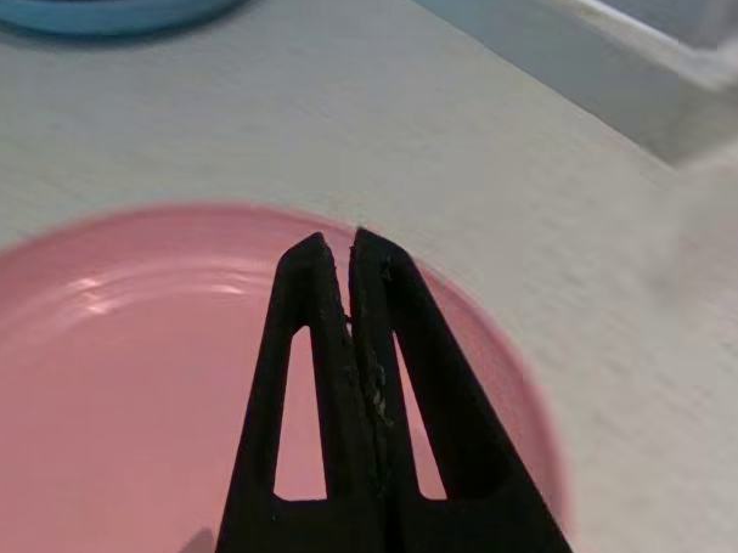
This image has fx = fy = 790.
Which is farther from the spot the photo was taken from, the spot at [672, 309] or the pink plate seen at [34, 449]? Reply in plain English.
As for the spot at [672, 309] and the pink plate seen at [34, 449], the farther away is the spot at [672, 309].
